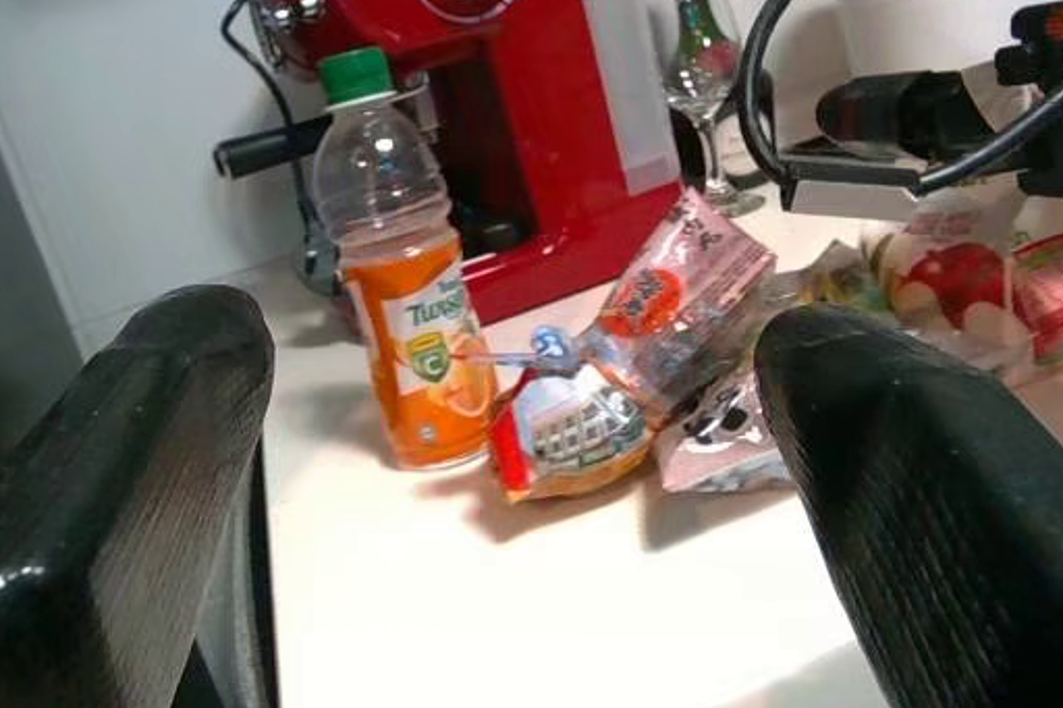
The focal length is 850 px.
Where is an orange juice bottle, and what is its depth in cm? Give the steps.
Position in the image: (385, 204)
Edge pixels: (338, 57), (461, 458)
Span in pixels = √((461 - 338)² + (458 - 57)²) = 419 px
True span ≈ 18.0 cm
Depth = focal length · true span / span in pixels = 850 · 18.0 / 419 = 36.5 cm
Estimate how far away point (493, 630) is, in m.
0.257
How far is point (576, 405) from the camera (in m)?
0.283
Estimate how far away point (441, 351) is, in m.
0.361
